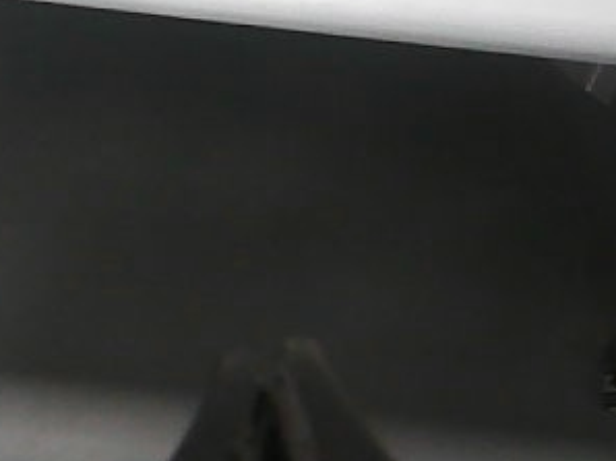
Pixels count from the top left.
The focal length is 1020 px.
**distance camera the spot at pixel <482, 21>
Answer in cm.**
38 centimeters, roughly.

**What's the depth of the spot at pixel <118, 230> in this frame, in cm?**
Approximately 109 centimeters.

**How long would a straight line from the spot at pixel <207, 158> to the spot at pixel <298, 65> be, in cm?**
Best guess: 15 centimeters.

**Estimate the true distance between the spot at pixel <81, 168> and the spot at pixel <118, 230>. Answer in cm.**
Roughly 8 centimeters.

